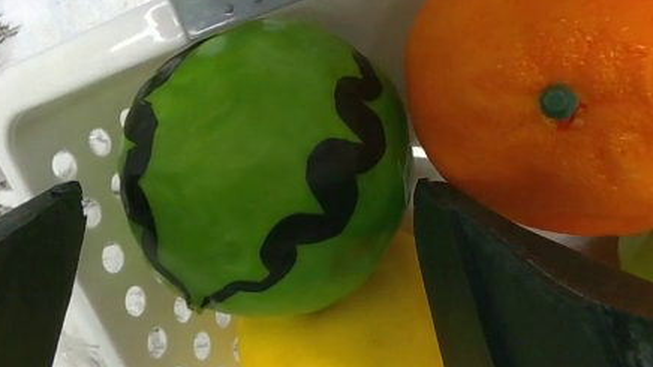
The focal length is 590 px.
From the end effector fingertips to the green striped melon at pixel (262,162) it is 0.9 in.
